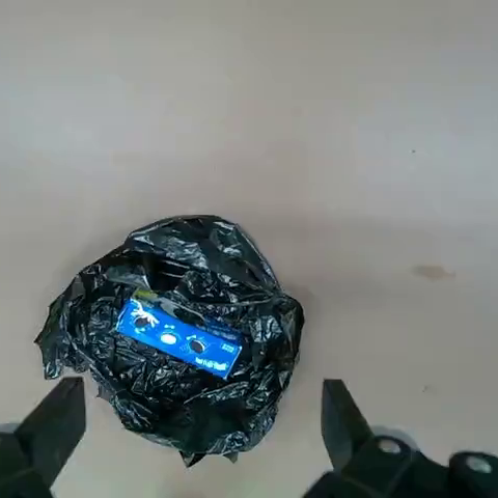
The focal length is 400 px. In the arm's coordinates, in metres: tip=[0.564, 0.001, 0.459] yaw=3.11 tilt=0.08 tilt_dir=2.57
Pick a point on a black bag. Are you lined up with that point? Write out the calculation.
Black bag: pixel (198, 261)
Spot straight below the gripper: (205, 245)
Gap right in the image ≈ -0.009 m
Gap up in the image ≈ -0.018 m
Image right, in the arm's axes = (cos(yaw), sin(yaw)) = (cos(3.11), sin(3.11)) = (-1.000, 0.032)
Image up, in the arm's axes = (-sin(yaw), cos(yaw)) = (-0.032, -1.000)
Move = gap right × image right + gap up × image up = -0.009 × (-1.000, 0.032) + (-0.018) × (-0.032, -1.000) = (0.010, 0.018) m
Goal = tip + move = (0.564, 0.001) + (0.010, 0.018) = (0.574, 0.019) m
Length of the move = √(0.010² + 0.018²) = 0.021 m
Lined up (within 0.02 m)? 0.021 ≥ 0.02, so no
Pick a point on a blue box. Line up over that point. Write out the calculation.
Blue box: pixel (143, 322)
Spot straight below the gripper: (205, 245)
Gap right in the image ≈ -0.089 m
Gap up in the image ≈ -0.111 m
Image right, in the arm's axes = (cos(yaw), sin(yaw)) = (cos(3.11), sin(3.11)) = (-1.000, 0.032)
Image up, in the arm's axes = (-sin(yaw), cos(yaw)) = (-0.032, -1.000)
Move = gap right × image right + gap up × image up = -0.089 × (-1.000, 0.032) + (-0.111) × (-0.032, -1.000) = (0.093, 0.108) m
Goal = tip + move = (0.564, 0.001) + (0.093, 0.108) = (0.657, 0.109) m
Length of the move = √(0.093² + 0.108²) = 0.143 m
Already lined up (within 0.02 m)? 0.143 ≥ 0.02, so no
